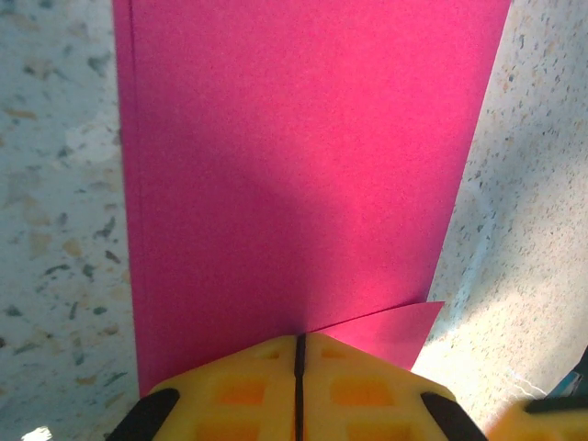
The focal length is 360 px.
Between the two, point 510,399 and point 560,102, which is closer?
point 560,102

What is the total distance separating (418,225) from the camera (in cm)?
10.5

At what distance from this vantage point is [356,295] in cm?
9.8

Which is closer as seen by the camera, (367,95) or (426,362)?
(367,95)

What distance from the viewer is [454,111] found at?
9.7cm

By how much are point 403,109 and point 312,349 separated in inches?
2.31

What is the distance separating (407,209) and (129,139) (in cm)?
7.2

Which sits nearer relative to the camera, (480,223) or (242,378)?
(242,378)

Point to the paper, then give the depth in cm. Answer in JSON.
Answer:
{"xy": [303, 165], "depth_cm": 7.2}

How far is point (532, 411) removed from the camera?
0.10 m

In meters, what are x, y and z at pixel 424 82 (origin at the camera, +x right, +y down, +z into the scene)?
(0.031, -0.033, 0.084)

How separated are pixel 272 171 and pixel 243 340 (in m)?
0.04

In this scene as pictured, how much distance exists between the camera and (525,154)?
0.14 metres

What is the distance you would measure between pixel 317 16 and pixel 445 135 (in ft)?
0.17

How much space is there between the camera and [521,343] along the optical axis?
0.815 ft

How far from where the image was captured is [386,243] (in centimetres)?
9.7

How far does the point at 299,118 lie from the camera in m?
0.07

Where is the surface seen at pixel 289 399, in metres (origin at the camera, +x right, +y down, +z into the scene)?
(-0.001, 0.030, 0.060)
